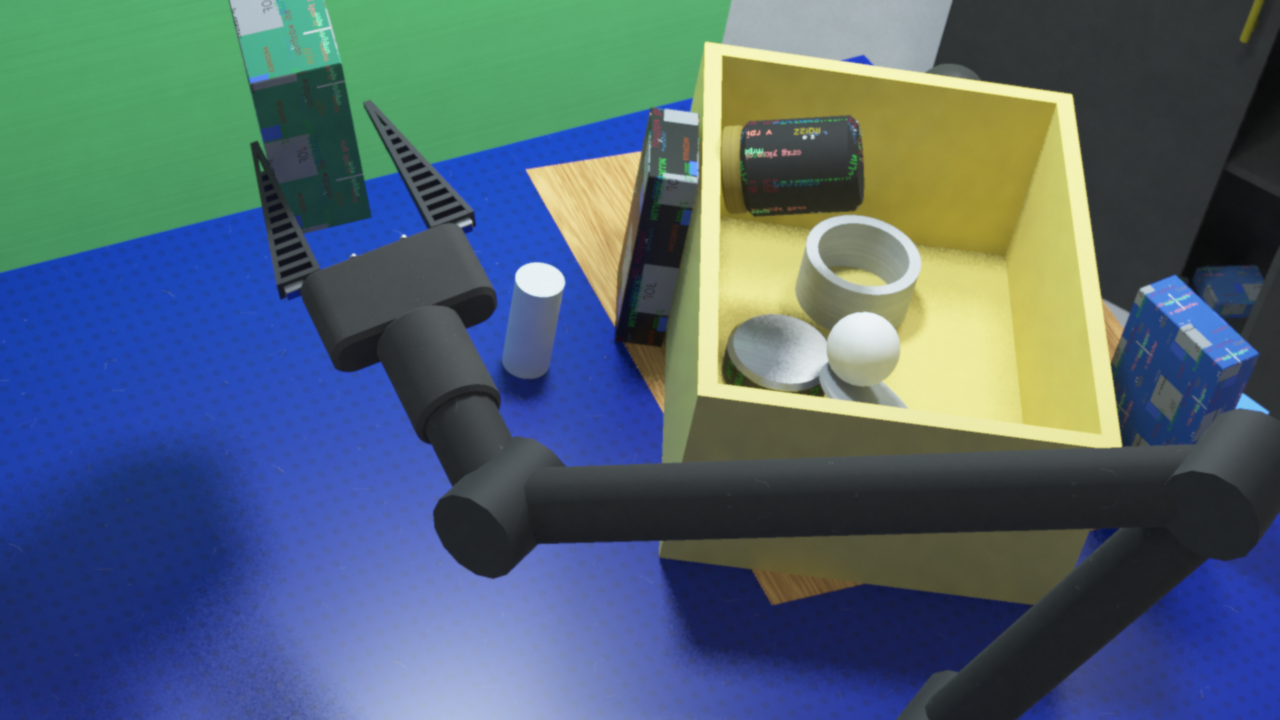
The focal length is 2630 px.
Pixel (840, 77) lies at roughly 2.10 metres from the camera.
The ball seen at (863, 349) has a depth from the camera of 1.99 metres.
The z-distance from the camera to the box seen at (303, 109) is 1.68 metres.
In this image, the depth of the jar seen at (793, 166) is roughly 1.97 metres.
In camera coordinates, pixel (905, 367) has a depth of 2.10 metres.
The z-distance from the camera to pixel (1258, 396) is 3.22 metres.
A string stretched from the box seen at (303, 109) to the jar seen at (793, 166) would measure 0.44 metres.
